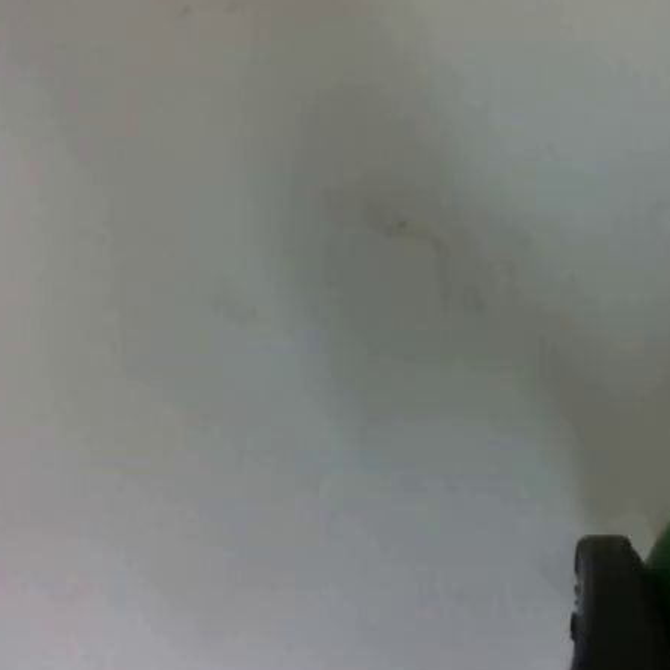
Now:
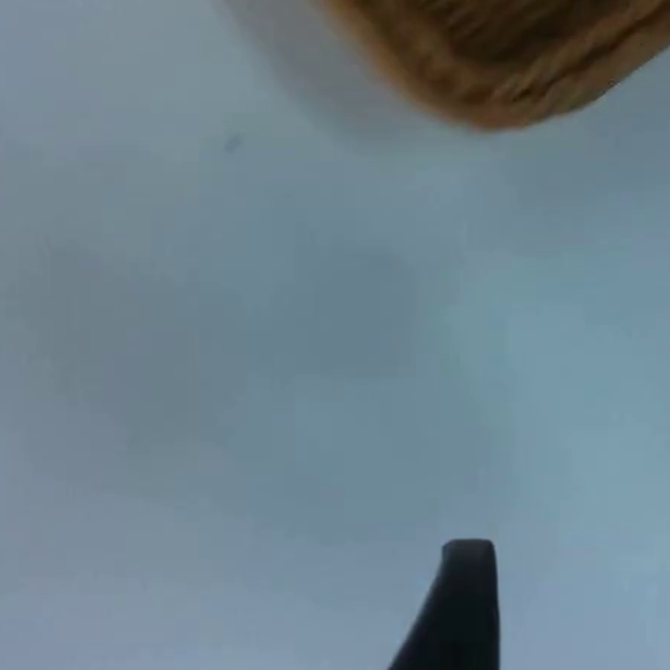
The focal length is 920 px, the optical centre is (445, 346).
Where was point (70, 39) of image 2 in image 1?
out of view
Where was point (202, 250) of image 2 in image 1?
out of view
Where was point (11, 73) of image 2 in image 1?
out of view
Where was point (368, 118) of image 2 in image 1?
out of view
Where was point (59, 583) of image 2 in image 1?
out of view
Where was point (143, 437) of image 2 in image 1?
out of view
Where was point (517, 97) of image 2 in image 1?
out of view
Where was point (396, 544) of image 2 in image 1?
out of view
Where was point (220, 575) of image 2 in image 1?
out of view
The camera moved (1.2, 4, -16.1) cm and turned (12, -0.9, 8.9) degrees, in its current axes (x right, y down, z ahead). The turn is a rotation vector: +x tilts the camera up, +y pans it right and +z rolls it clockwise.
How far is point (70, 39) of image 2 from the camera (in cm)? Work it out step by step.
Same point in image 1: out of view, so can't triangulate
Depth: about 28.9 cm
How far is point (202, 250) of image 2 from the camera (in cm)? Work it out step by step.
Same point in image 1: out of view, so can't triangulate
Depth: about 28.8 cm
